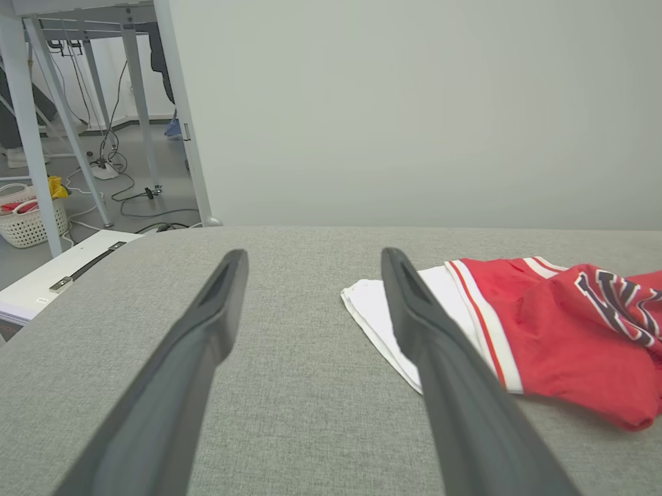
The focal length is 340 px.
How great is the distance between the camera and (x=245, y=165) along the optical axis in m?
0.670

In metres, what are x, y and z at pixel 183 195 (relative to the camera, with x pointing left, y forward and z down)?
(0.676, 1.482, -0.240)

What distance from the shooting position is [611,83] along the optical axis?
0.535 m

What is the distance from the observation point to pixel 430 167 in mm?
635

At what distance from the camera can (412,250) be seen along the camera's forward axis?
0.401 meters

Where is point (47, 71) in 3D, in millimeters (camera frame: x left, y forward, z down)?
(922, 969, -577)

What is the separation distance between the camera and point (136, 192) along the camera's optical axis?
151.8cm

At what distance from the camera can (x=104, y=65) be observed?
220.4cm

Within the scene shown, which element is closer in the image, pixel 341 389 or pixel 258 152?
pixel 341 389

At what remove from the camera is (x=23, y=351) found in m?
0.283

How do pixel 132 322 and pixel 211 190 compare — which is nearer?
pixel 132 322

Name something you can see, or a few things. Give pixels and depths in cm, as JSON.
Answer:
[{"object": "basket", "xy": [25, 216], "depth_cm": 105.2}]

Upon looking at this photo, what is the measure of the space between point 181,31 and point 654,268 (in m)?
0.743

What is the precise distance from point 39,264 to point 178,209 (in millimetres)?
524

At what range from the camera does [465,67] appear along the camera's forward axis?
1.777ft

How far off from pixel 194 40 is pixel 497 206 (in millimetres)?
633

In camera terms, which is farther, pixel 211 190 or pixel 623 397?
pixel 211 190

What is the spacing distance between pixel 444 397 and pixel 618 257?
17.28 inches
